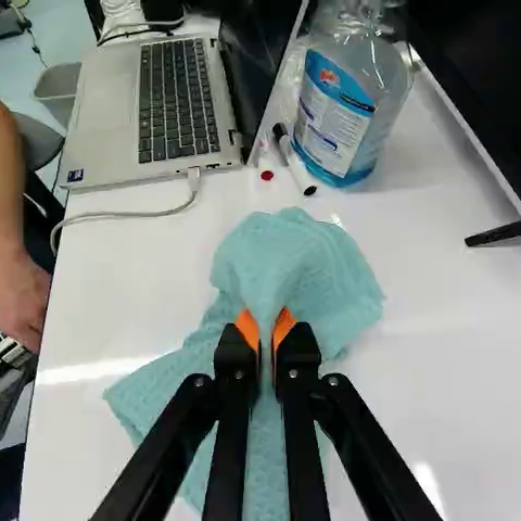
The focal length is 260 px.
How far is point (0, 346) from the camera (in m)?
0.374
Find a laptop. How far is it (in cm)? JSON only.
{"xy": [167, 105], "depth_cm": 36.3}
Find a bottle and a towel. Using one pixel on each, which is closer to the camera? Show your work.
Bottle: at (357, 76), depth ≈ 21.4 cm
Towel: at (280, 259), depth ≈ 17.2 cm
Comparison: 17.2 < 21.4
Closer: towel
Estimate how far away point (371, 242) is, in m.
0.286
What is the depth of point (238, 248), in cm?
18.3
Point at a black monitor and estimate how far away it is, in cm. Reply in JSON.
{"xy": [515, 62], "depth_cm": 24.2}
